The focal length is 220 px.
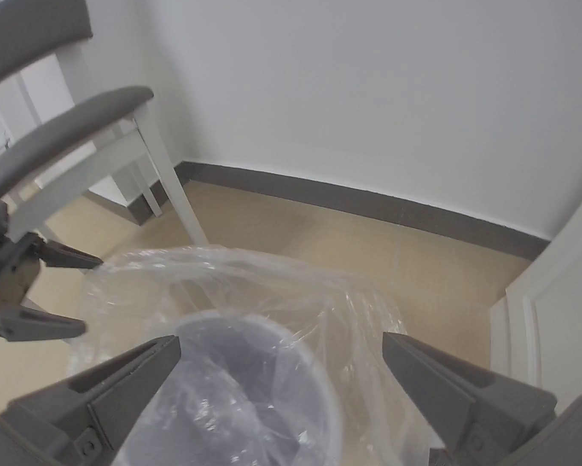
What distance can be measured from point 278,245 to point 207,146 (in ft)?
1.406

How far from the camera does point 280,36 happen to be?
0.378 meters

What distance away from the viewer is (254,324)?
0.768 feet

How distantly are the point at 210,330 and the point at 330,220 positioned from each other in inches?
19.07

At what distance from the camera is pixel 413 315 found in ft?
1.443

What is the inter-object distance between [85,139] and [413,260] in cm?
68.9

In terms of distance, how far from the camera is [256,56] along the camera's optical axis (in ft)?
1.405

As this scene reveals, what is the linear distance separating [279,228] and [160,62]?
650 millimetres

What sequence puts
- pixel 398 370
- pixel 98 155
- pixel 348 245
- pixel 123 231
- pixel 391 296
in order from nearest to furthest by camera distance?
pixel 398 370 < pixel 98 155 < pixel 391 296 < pixel 348 245 < pixel 123 231

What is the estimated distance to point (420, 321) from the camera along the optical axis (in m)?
0.427

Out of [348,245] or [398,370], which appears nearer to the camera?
[398,370]

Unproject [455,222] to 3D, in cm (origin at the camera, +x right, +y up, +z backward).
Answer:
(45.0, 2.8, -52.5)

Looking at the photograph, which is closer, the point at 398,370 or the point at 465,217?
the point at 398,370

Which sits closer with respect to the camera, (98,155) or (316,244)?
(98,155)

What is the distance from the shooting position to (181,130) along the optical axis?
2.248 feet

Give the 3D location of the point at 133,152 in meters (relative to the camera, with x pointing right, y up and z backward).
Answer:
(-0.225, 0.114, -0.260)

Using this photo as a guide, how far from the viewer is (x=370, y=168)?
538 millimetres

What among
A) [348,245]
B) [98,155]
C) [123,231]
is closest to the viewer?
[98,155]

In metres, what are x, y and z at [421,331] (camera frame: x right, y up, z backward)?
(0.282, -0.211, -0.414)

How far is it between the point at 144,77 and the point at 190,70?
0.190m

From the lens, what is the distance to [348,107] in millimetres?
449

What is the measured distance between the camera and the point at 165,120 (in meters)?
0.667

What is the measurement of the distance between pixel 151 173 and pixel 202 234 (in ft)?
1.414
